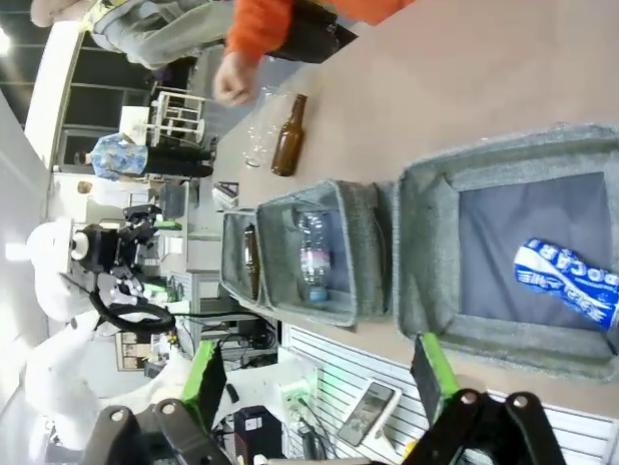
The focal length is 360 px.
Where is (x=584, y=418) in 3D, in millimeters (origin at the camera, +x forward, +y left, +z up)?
(364, -402, -269)

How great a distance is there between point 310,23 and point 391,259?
1052mm

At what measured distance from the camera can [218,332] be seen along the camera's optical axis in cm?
240.7

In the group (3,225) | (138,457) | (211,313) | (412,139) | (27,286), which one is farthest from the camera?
(27,286)

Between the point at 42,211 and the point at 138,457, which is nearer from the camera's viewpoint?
the point at 138,457

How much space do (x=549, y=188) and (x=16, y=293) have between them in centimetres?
467.0

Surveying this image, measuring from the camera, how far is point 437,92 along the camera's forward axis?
0.483m

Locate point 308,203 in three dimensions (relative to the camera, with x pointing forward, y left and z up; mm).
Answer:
(643, 1, 51)

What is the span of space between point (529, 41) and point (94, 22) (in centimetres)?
113.3

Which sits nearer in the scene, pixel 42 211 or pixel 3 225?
pixel 3 225

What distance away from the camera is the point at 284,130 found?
2.627 ft

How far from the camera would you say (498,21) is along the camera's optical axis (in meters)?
0.382

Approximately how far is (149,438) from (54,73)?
20.266ft

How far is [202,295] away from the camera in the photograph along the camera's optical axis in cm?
234.2

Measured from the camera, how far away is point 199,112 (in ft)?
15.079

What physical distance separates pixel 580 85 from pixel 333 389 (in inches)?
34.51

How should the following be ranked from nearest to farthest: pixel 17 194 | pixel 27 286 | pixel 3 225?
pixel 3 225
pixel 17 194
pixel 27 286

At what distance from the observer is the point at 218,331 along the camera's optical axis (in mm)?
2407

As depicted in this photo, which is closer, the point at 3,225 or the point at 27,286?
the point at 3,225

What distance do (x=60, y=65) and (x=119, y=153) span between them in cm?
243.2

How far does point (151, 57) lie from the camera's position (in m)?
0.923

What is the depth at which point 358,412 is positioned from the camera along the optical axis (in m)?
0.712

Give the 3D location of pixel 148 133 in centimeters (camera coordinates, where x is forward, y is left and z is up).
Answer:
(434.7, 212.7, 131.5)
